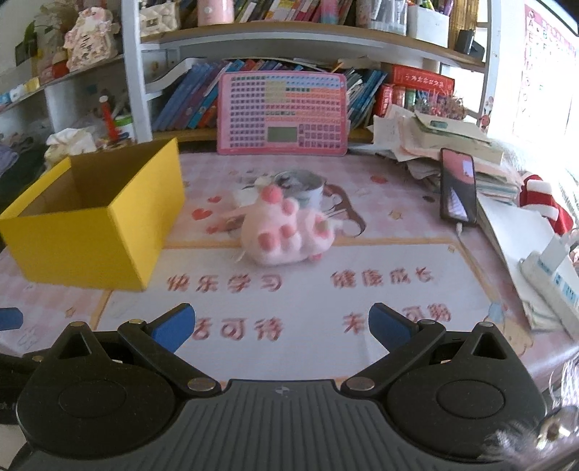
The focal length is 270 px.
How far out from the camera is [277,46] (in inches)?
27.45

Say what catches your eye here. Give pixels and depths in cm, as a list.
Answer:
- yellow cardboard box [86,232]: 23.6 cm
- tape roll [304,188]: 42.2 cm
- pink plush toy [286,232]: 29.5 cm
- pink keyboard toy [282,112]: 61.1 cm
- phone [457,188]: 41.3 cm

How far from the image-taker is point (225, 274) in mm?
325

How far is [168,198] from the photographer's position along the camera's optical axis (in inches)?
14.94

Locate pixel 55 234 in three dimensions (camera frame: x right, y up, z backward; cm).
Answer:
(-26.2, 0.8, -23.5)

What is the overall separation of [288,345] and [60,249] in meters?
0.292

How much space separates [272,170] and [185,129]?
1.126 feet

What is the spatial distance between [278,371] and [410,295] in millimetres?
182

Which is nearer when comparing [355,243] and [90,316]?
[90,316]

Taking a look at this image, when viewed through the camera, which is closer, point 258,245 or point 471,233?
point 258,245

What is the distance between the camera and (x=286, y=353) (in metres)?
0.244

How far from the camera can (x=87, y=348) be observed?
62 millimetres

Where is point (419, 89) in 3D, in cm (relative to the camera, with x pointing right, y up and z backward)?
(41.2, 44.9, -63.0)

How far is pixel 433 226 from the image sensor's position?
1.346 ft

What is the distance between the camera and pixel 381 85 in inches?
24.41

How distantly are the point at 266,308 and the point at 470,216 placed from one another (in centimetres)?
38.4

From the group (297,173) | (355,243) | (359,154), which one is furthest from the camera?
(359,154)

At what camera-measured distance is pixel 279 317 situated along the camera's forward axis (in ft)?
0.911
